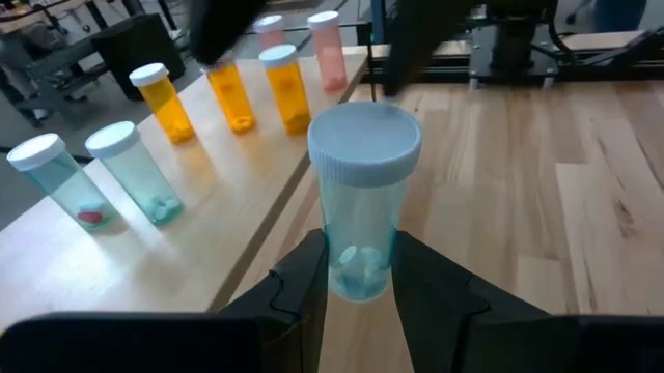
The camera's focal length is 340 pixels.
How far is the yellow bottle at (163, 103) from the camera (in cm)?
26.7
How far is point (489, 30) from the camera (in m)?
0.63
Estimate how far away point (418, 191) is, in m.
0.40
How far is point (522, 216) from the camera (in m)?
0.34
